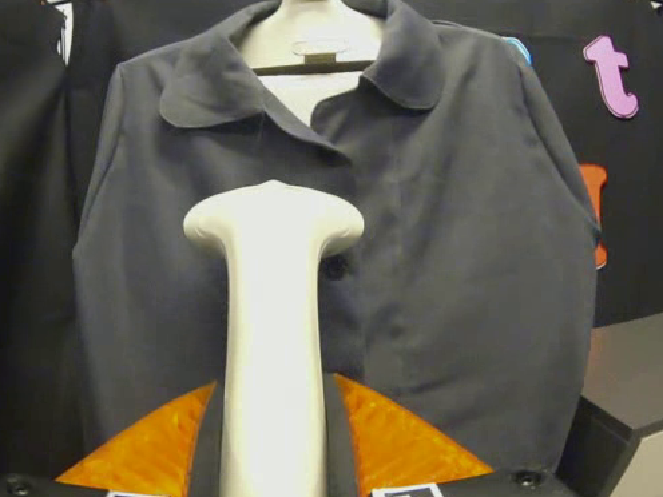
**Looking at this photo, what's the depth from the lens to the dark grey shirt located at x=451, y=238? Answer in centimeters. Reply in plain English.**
The dark grey shirt located at x=451, y=238 sits about 35.2 centimetres away.

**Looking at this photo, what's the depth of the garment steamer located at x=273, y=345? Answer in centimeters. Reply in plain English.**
The garment steamer located at x=273, y=345 sits about 13.6 centimetres away.

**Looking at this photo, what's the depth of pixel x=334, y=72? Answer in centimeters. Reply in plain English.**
Pixel x=334, y=72 sits about 37.2 centimetres away.

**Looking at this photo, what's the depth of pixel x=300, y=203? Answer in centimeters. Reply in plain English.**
Pixel x=300, y=203 sits about 19.3 centimetres away.

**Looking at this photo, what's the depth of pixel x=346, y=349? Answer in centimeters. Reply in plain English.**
Pixel x=346, y=349 sits about 33.1 centimetres away.

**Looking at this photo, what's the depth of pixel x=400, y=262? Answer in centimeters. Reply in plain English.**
Pixel x=400, y=262 sits about 34.6 centimetres away.

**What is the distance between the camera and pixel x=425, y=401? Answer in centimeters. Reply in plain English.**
33.5 centimetres.

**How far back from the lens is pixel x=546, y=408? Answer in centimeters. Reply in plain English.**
32.8 centimetres or so.

